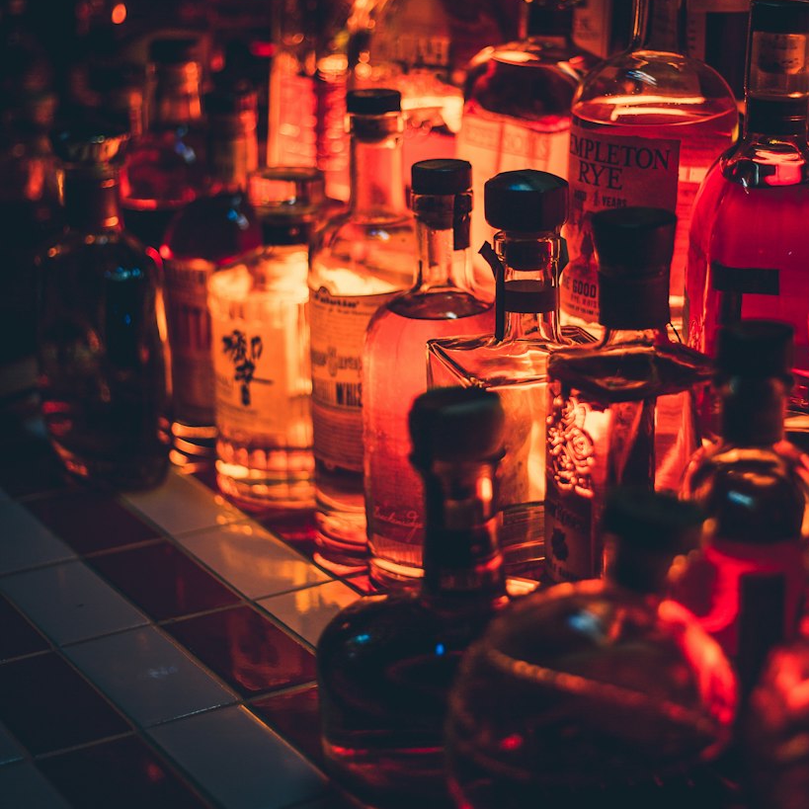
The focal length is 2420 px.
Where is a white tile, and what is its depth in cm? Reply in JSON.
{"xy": [240, 762], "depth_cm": 122.9}
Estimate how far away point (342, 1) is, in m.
1.694
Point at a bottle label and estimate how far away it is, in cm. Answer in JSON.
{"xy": [610, 188], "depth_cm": 135.4}
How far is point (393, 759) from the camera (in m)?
1.172
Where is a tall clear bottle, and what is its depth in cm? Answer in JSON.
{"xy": [350, 306], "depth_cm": 143.2}
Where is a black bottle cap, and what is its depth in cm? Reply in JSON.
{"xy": [455, 426], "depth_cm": 109.6}
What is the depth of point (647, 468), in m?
1.242
